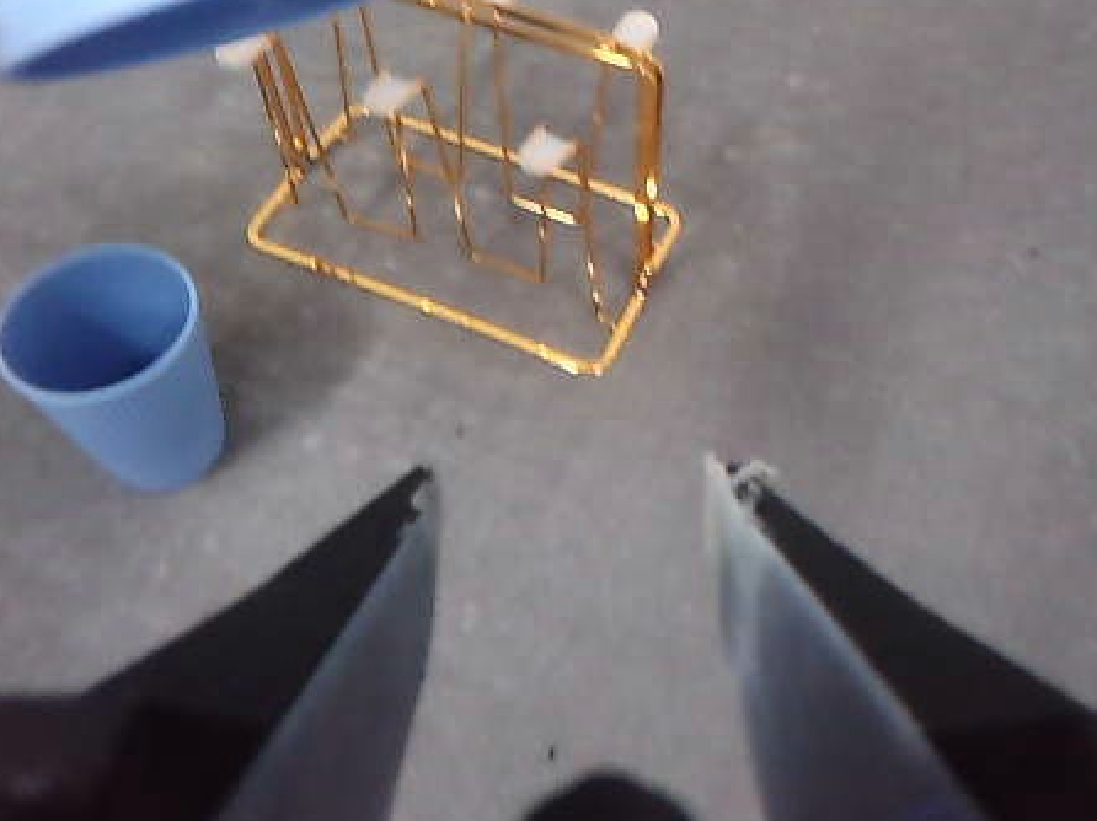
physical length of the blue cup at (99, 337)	113 mm
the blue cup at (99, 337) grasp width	80 mm
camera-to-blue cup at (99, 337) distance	523 mm
